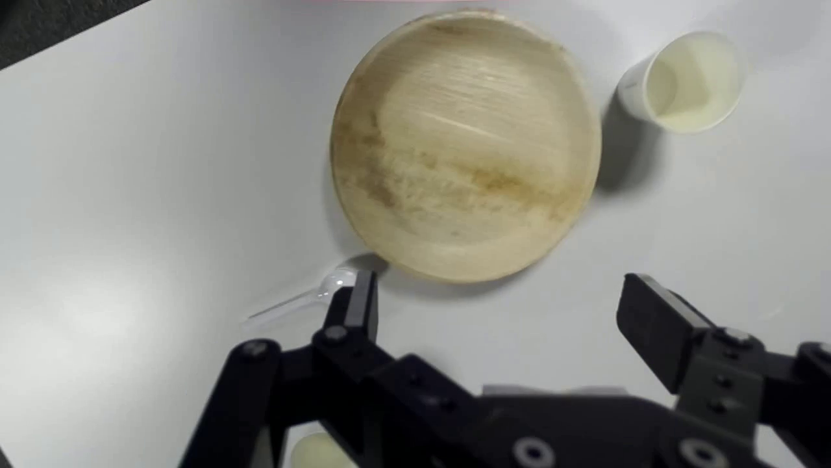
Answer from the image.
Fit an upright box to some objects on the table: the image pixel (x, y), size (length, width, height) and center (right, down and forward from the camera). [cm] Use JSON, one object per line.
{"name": "white plastic cup", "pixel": [696, 81], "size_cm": [8.4, 7.5, 7.7], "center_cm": [22.8, -13.3, 40.1]}
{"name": "round wooden plate", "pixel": [465, 145], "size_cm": [24.5, 24.1, 6.0], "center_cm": [4.7, -7.7, 43.7]}

